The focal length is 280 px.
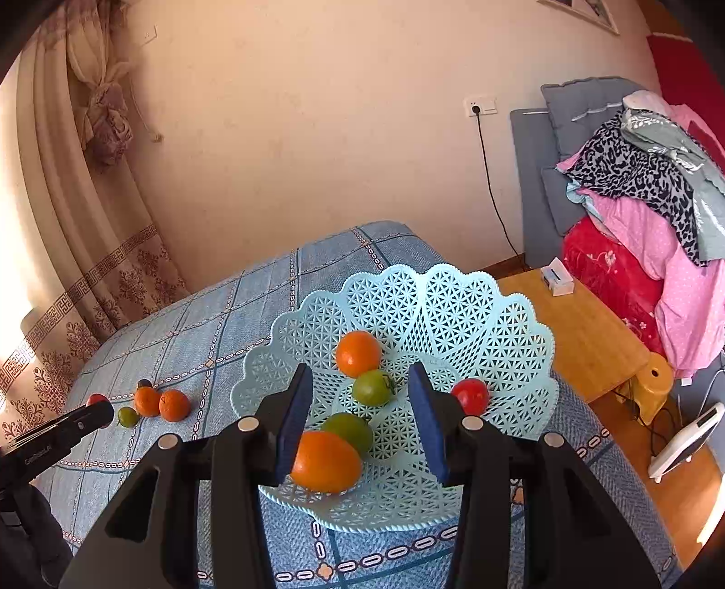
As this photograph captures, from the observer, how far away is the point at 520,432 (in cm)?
11.9

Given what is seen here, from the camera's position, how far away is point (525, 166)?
3.624 feet

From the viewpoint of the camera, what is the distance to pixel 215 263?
1.145 metres

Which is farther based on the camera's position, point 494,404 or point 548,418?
point 494,404

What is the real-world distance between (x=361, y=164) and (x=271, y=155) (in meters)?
0.370

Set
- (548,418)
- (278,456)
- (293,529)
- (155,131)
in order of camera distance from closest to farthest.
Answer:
(278,456) < (548,418) < (293,529) < (155,131)

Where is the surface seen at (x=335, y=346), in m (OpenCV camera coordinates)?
(-0.025, 0.047, 0.252)

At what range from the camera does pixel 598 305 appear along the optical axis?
2.344ft

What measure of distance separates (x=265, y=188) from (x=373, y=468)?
1.113 metres

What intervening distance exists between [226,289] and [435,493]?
0.506 meters

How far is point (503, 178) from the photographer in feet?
3.915

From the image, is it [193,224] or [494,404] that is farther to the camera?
[193,224]

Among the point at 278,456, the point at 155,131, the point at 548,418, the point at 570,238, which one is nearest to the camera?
the point at 278,456

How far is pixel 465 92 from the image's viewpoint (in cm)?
96.0

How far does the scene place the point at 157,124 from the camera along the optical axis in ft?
2.540

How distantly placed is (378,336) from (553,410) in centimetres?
17.2

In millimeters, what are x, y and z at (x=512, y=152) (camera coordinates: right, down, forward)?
(749, -710, 1128)

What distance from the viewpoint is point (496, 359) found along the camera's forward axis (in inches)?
7.29

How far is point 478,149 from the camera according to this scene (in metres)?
1.106

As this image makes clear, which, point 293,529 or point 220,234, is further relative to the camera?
point 220,234

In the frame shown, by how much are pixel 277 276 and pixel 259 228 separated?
2.475 ft

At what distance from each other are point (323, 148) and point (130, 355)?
98.0cm

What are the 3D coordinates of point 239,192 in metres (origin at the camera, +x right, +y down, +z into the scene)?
(-0.504, -0.423, 1.023)
